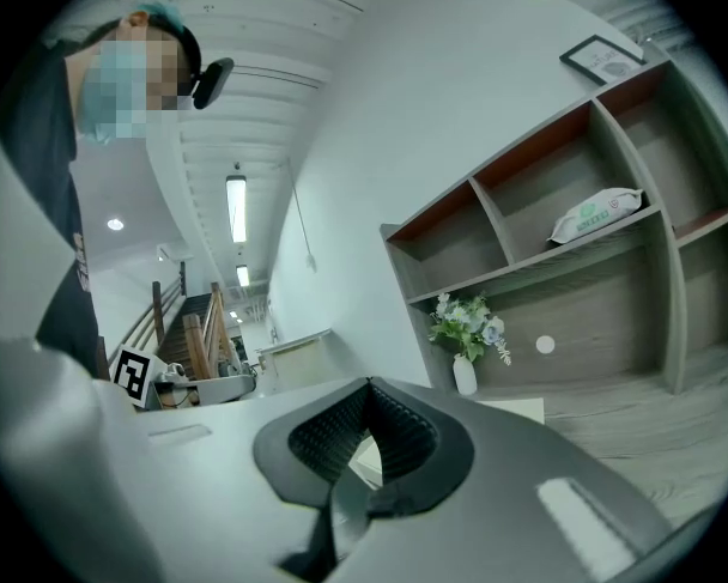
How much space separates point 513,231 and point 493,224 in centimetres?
12.9

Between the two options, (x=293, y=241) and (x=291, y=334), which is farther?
(x=291, y=334)

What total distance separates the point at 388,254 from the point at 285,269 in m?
2.099

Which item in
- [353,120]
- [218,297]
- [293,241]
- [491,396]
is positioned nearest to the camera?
[491,396]

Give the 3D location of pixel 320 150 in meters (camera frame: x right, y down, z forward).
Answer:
(-0.323, -1.013, 1.087)

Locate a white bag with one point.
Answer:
(593, 213)

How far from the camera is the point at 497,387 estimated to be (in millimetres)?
433

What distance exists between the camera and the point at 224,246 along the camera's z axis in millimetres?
2744

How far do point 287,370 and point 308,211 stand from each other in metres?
1.202

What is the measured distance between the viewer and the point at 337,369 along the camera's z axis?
4.969ft

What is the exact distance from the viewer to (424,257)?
604 mm

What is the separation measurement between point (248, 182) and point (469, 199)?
7.833 feet

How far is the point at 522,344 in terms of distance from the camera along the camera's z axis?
1.254 ft

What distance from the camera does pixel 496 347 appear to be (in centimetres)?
44.5

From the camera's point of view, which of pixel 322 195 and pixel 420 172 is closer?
pixel 420 172

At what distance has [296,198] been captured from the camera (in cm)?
157.9

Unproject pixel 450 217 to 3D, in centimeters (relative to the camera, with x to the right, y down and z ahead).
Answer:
(26.3, -22.6, 49.3)

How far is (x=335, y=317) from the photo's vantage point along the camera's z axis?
131.6cm
